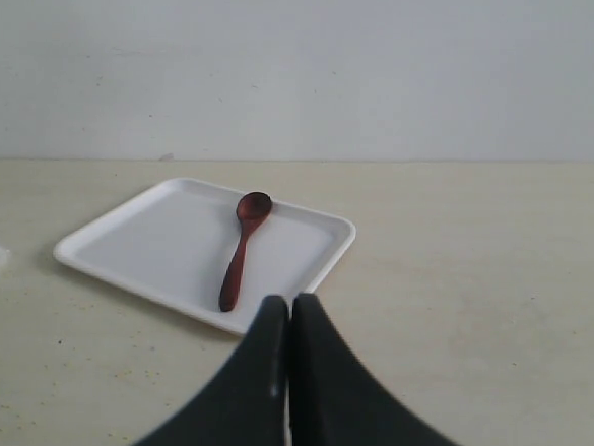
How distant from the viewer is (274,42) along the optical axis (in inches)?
23.68

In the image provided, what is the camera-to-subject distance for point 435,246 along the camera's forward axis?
509mm

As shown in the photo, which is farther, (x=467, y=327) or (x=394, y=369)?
(x=467, y=327)

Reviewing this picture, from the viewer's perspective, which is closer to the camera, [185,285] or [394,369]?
[394,369]

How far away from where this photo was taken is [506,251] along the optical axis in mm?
500

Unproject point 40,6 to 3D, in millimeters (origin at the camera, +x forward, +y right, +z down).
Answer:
(592, -309, -260)

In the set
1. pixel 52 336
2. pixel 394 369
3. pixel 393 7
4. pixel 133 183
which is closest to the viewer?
pixel 394 369

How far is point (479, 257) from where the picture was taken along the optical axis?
19.32 inches

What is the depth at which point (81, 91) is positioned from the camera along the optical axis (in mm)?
651

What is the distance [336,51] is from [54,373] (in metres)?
0.454

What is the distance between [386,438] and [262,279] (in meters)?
0.399

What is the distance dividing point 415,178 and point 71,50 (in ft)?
1.523

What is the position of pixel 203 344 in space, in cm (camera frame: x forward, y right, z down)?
(39.7, -7.3, 9.5)

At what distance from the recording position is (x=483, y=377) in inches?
14.44

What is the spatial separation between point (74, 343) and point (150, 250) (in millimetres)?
128

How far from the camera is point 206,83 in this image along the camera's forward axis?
0.635 m

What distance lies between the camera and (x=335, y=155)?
683 mm

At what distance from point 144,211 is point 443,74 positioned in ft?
1.301

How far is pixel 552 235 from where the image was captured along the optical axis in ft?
1.720

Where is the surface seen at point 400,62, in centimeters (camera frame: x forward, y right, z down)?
(60.8, 12.7, -19.7)

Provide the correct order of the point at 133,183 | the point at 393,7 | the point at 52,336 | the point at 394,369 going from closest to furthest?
the point at 394,369 < the point at 52,336 < the point at 393,7 < the point at 133,183

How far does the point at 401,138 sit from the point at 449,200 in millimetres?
122
